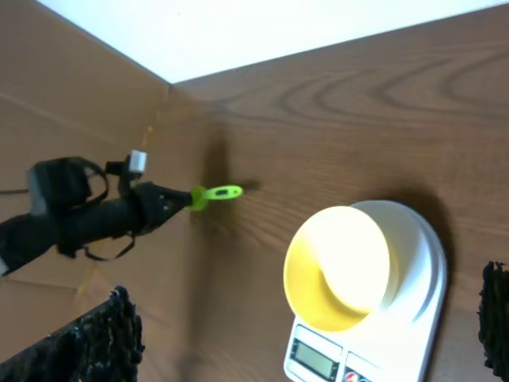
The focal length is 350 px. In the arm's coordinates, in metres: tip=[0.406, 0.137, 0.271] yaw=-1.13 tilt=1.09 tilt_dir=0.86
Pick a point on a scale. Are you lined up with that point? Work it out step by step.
Scale: at (378, 351)
Going straight down, the gripper lands at: (506, 362)
Gap right in the image ≈ -0.104 m
Gap up in the image ≈ 0.011 m
Image right, in the arm's axes = (cos(yaw), sin(yaw)) = (cos(-1.13), sin(-1.13)) = (0.427, -0.904)
Image up, in the arm's axes = (-sin(yaw), cos(yaw)) = (0.904, 0.427)
Move = gap right × image right + gap up × image up = -0.104 × (0.427, -0.904) + 0.011 × (0.904, 0.427) = (-0.034, 0.099) m
New position = tip + move = (0.406, 0.137) + (-0.034, 0.099) = (0.372, 0.236) m
Length of the move = √((-0.034)² + 0.099²) = 0.105 m
Lined up (within 0.02 m)? 0.105 ≥ 0.02, so no
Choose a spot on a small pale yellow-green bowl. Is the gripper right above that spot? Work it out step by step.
Small pale yellow-green bowl: at (337, 276)
Going straight down, the gripper lands at: (506, 362)
Gap right in the image ≈ -0.131 m
Gap up in the image ≈ 0.084 m
Image right, in the arm's axes = (cos(yaw), sin(yaw)) = (cos(-1.13), sin(-1.13)) = (0.427, -0.904)
Image up, in the arm's axes = (-sin(yaw), cos(yaw)) = (0.904, 0.427)
Move = gap right × image right + gap up × image up = -0.131 × (0.427, -0.904) + 0.084 × (0.904, 0.427) = (0.020, 0.154) m
New position = tip + move = (0.406, 0.137) + (0.020, 0.154) = (0.426, 0.291) m
Length of the move = √(0.020² + 0.154²) = 0.155 m
Lined up (within 0.02 m)? 0.155 ≥ 0.02, so no
